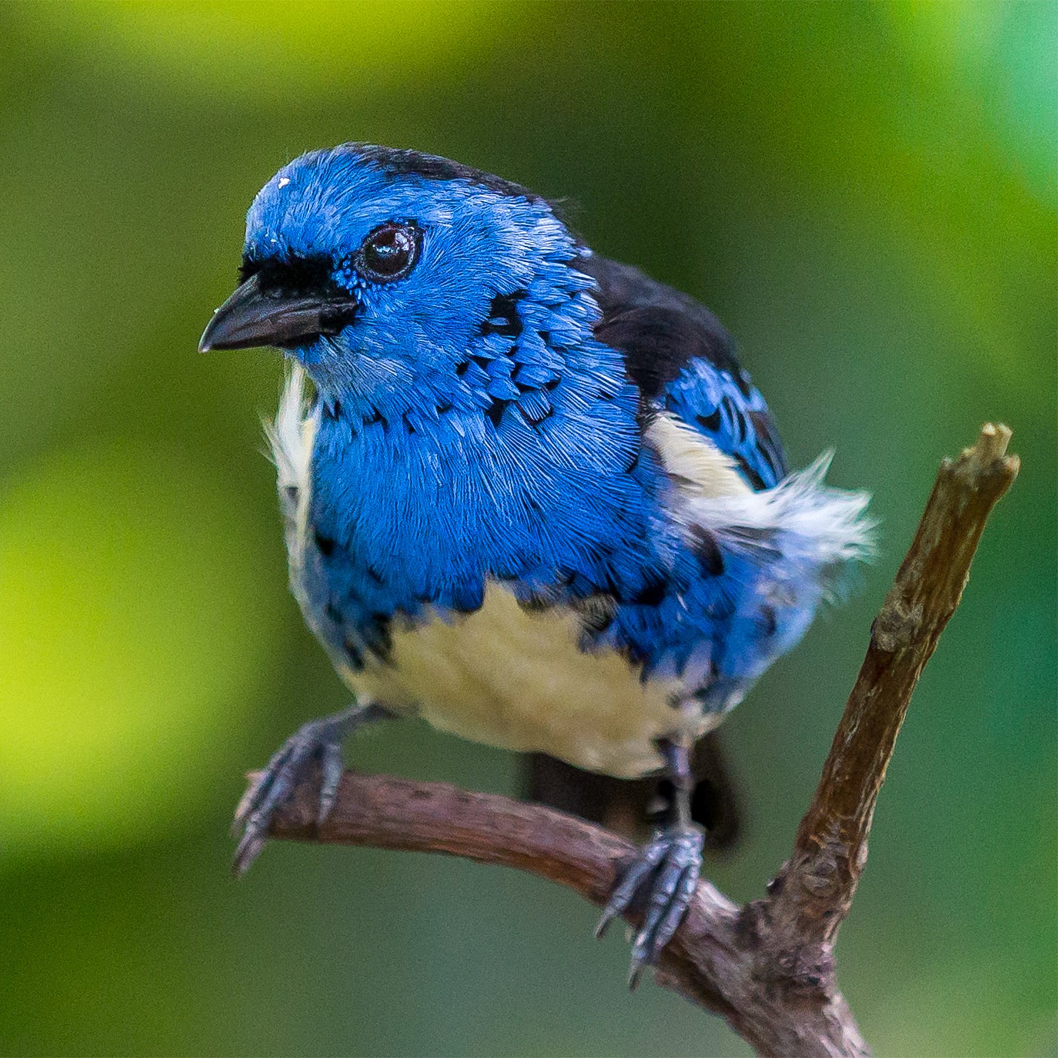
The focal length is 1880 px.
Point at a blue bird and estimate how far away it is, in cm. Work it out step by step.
Position in the image: (518, 486)
Edge pixels: (308, 157), (695, 880)
Size in pixels = √((695 - 308)² + (880 - 157)²) = 820 px
Real size ≈ 8.3 cm
Distance from the camera = focal length · real size / size in pixels = 1880 · 8.3 / 820 = 19.0 cm
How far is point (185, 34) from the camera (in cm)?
22.5
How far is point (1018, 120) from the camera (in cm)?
22.2
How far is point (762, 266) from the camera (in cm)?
23.9
